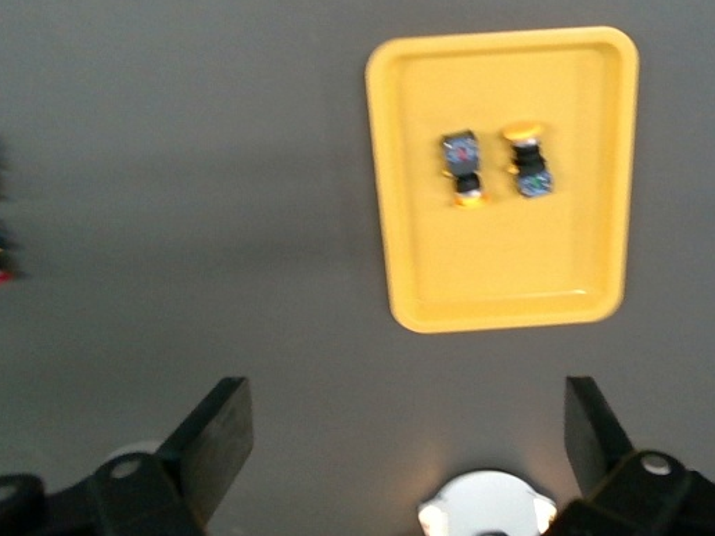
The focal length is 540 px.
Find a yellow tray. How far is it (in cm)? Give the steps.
Location: (517, 261)
Opposite edges: (377, 188), (629, 172)
Apparent size = √((629 - 377)² + (188 - 172)²) = 253 px
True size ≈ 27.0 cm
Distance = focal length · true size / apparent size = 540 · 27.0 / 253 = 57.6 cm
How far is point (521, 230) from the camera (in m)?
0.620
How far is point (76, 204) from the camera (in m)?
0.599
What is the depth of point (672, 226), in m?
0.625
